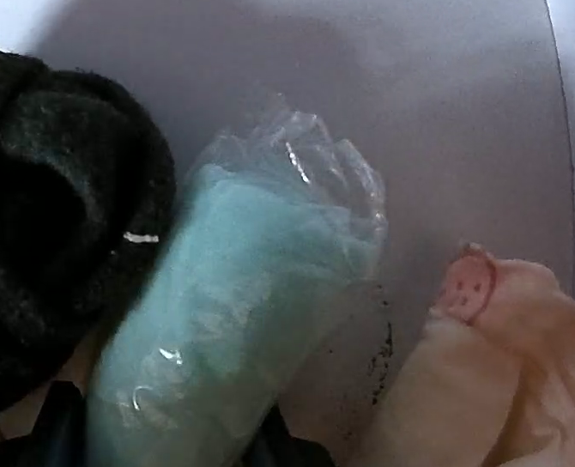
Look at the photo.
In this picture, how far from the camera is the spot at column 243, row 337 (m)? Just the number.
0.093
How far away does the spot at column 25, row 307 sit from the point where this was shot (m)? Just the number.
0.092
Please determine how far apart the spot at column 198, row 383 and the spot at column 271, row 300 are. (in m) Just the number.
0.020
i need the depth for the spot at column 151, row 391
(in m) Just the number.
0.092
